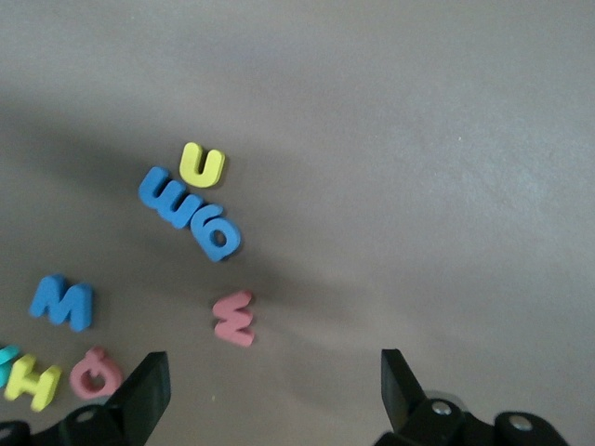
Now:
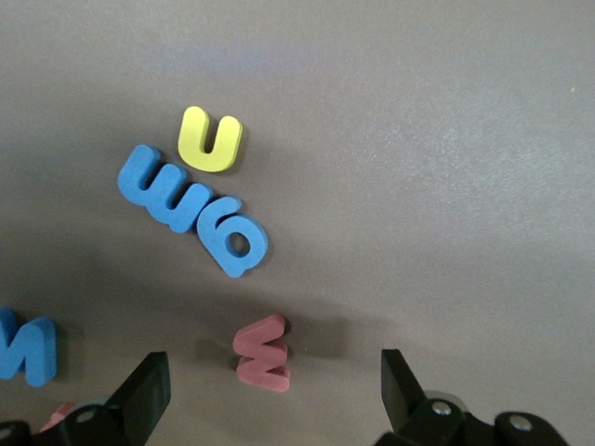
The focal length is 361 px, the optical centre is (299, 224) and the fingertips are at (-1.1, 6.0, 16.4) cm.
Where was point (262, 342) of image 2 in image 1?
[233, 309]
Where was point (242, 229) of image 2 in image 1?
[221, 228]
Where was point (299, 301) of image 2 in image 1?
[263, 280]
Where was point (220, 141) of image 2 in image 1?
[208, 167]
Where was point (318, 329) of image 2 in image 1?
[277, 301]
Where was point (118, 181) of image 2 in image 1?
[139, 191]
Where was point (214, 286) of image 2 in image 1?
[200, 266]
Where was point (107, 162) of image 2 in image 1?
[132, 177]
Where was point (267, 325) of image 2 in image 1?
[237, 297]
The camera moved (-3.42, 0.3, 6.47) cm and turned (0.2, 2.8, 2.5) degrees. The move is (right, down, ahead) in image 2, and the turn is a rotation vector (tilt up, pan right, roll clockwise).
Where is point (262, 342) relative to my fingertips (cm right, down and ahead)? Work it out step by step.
In image 1: (233, 309)
Lens distortion: small
Without the rotation = (233, 309) rotated by (-0.2, -2.8, -2.5) degrees = (218, 314)
Parallax in x = 218 - 262 = -44 px
Pixels from centre = 218 - 299 = -81 px
Depth = (focal length * move right - pixels from centre * move ahead) / parallax = (361 * (-3.42) - (-81) * 6.47) / (-44) = (-1234.62 - (-524.07)) / (-44) = -710.55 / (-44) = 16.1 cm
Right of the camera = (x - centre x) * depth / focal length = (262 - 299) * 16.1 / 361 = -1.7 cm
Down from the camera = (y - centre y) * depth / focal length = (342 - 224) * 16.1 / 361 = 5.3 cm
Offset = (right, down, depth) - fingertips = (-1.7, 5.3, 16.1) - (-1.1, 6.0, 16.4) = (-0.6, -0.7, -0.3) cm
Would closing now pinch that exact spot? yes
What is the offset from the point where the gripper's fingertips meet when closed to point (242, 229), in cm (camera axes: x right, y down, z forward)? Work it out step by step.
In image 1: (221, 228)
Lens distortion: small
Without the rotation = (221, 228) rotated by (-0.2, -2.8, -2.5) degrees = (203, 233)
Parallax in x = 203 - 242 = -39 px
Pixels from centre = 203 - 299 = -96 px
Depth = (focal length * move right - pixels from centre * move ahead) / parallax = (361 * (-3.42) - (-96) * 6.47) / (-39) = (-1234.62 - (-621.12)) / (-39) = -613.5 / (-39) = 15.7 cm
Right of the camera = (x - centre x) * depth / focal length = (242 - 299) * 15.7 / 361 = -2.5 cm
Down from the camera = (y - centre y) * depth / focal length = (229 - 224) * 15.7 / 361 = 0.2 cm
Offset = (right, down, depth) - fingertips = (-2.5, 0.2, 15.7) - (-1.1, 6.0, 16.4) = (-1.4, -5.8, -0.7) cm
Would closing now pinch that exact spot? no
